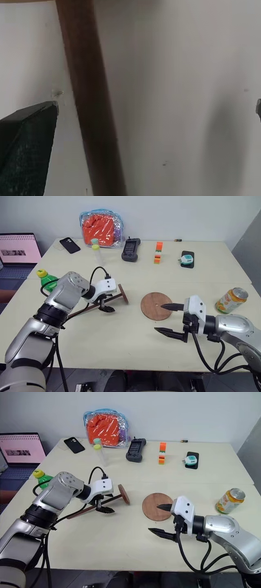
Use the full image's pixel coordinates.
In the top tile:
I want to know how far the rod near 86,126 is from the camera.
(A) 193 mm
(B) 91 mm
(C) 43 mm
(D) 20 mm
B
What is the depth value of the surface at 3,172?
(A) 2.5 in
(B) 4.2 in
A
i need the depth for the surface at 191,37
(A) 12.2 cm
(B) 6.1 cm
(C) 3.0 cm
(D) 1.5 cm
A
